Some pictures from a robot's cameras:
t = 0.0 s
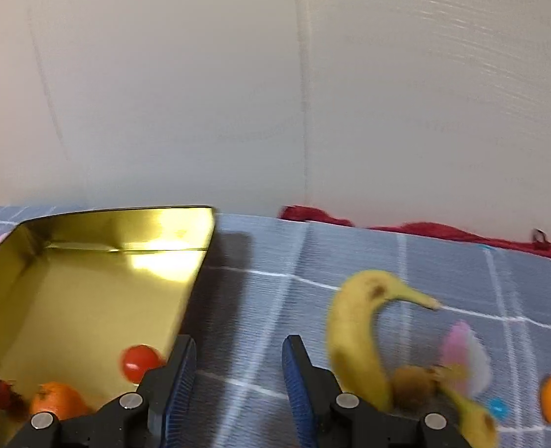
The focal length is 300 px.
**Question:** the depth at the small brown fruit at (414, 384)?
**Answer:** The camera is separated from the small brown fruit at (414, 384) by 152 mm.

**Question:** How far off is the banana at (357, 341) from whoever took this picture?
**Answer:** The banana at (357, 341) is at a depth of 175 mm.

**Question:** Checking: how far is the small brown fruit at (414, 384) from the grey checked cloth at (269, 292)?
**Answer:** The grey checked cloth at (269, 292) lies at a distance from the small brown fruit at (414, 384) of about 136 mm.

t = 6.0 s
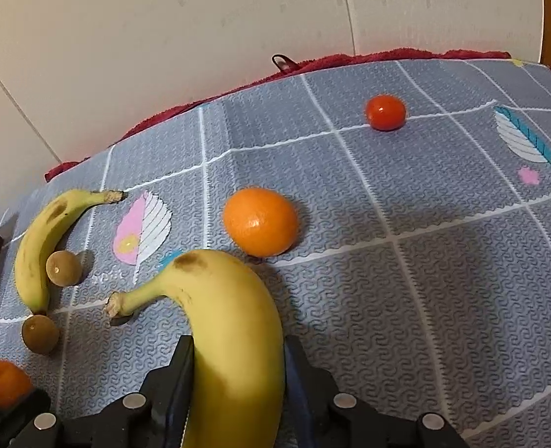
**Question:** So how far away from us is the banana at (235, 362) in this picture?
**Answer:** The distance between the lens and the banana at (235, 362) is 94 mm.

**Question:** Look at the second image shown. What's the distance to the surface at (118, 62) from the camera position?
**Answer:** Seen from the camera, the surface at (118, 62) lies at a depth of 257 mm.

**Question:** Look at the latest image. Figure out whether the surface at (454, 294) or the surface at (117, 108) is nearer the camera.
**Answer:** Of the surface at (454, 294) and the surface at (117, 108), the one nearer the lens is the surface at (454, 294).

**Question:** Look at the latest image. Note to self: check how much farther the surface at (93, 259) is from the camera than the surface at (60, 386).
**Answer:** Along the optical axis, the surface at (93, 259) lies beyond the surface at (60, 386) by 61 mm.

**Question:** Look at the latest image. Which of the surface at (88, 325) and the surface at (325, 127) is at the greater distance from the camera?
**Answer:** Ranking the surface at (88, 325) and the surface at (325, 127) by depth, the farther comes out as the surface at (325, 127).

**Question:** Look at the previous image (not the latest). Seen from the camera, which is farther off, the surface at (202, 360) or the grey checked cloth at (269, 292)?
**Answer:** Given the surface at (202, 360) and the grey checked cloth at (269, 292), the farther one from the lens is the grey checked cloth at (269, 292).

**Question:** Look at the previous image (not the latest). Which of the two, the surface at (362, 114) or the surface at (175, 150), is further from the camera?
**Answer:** When the surface at (362, 114) and the surface at (175, 150) are compared by camera distance, the farther is the surface at (175, 150).

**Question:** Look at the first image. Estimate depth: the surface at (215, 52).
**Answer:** Measured from the camera, the surface at (215, 52) is 280 mm away.

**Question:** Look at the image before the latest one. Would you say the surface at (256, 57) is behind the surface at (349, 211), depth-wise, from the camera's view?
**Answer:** nope

